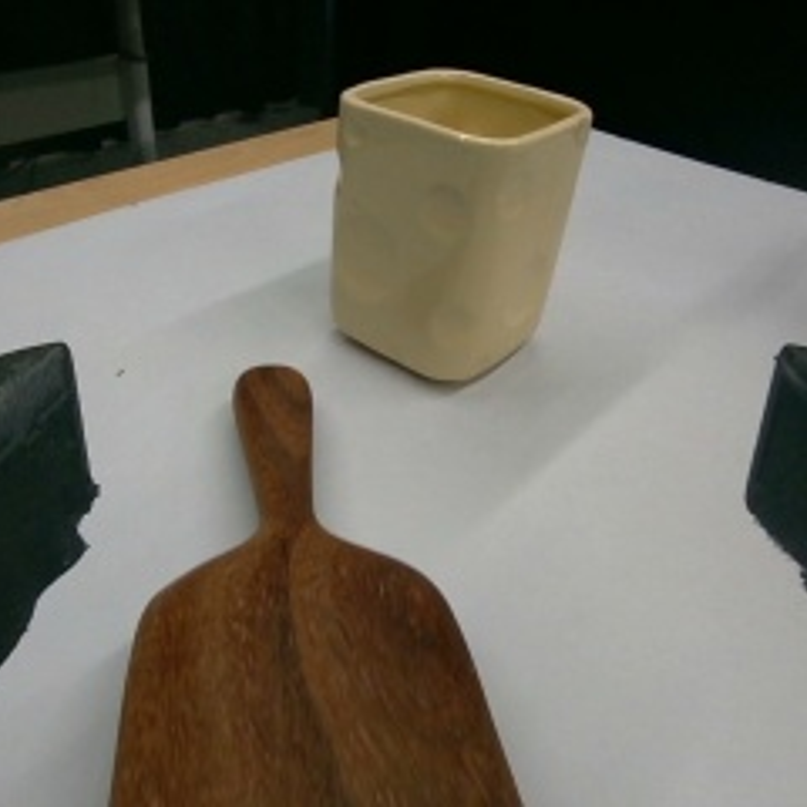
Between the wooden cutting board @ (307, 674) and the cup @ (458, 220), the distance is 7 inches.
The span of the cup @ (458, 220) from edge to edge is 4 inches.
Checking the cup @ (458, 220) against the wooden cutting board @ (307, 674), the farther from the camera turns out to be the cup.
